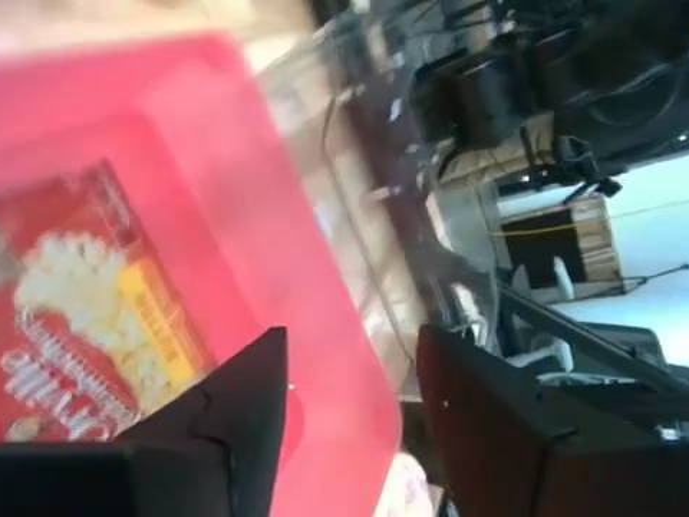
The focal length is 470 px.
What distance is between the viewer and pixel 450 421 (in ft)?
0.289

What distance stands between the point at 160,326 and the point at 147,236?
1.82 inches

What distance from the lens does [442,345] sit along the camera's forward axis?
94 mm

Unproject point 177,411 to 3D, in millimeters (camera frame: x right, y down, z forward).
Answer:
(-23, 21, 63)

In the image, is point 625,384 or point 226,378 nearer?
point 226,378

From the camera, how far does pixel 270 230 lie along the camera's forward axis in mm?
270

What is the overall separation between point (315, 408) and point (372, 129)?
0.294 m

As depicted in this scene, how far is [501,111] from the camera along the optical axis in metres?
0.428

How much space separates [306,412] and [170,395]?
13.0 centimetres

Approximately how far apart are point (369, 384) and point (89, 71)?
9.02 inches

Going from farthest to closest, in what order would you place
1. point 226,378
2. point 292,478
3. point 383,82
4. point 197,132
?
point 383,82, point 292,478, point 197,132, point 226,378

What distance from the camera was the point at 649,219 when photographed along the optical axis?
3.762m

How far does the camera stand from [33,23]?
0.211m

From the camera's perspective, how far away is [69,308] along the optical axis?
18.2 cm

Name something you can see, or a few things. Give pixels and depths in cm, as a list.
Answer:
- packet (69, 338): 18.0 cm

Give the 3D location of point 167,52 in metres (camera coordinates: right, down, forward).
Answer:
(-0.077, -0.089, 0.196)

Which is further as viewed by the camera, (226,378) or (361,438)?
(361,438)

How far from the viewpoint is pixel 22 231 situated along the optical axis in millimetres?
172
